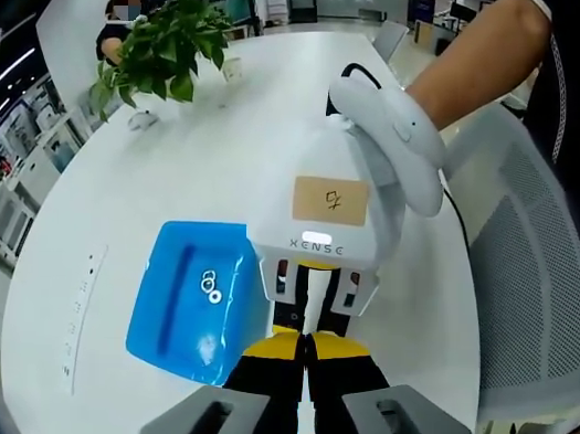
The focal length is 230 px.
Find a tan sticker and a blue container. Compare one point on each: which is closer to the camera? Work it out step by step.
Tan sticker: pixel (337, 201), depth ~ 8.0 cm
Blue container: pixel (192, 337), depth ~ 22.5 cm
Comparison: 8.0 < 22.5
Closer to the camera: tan sticker
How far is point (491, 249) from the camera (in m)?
0.282
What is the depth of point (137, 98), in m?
0.432
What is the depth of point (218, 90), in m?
0.603
